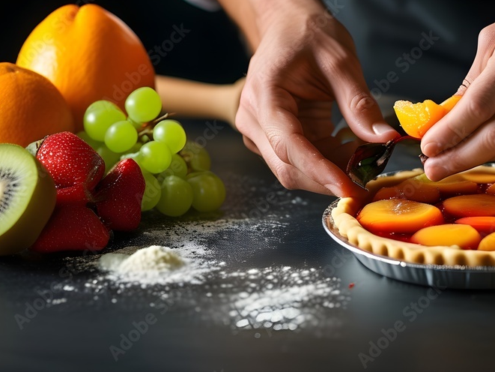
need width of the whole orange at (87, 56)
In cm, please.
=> 10.0
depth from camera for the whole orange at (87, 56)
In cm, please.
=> 89.0
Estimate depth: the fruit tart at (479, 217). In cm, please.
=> 71.1
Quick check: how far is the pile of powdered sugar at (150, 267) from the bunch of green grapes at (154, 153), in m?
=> 0.121
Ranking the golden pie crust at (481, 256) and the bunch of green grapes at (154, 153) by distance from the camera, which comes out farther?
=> bunch of green grapes
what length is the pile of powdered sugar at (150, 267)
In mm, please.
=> 71
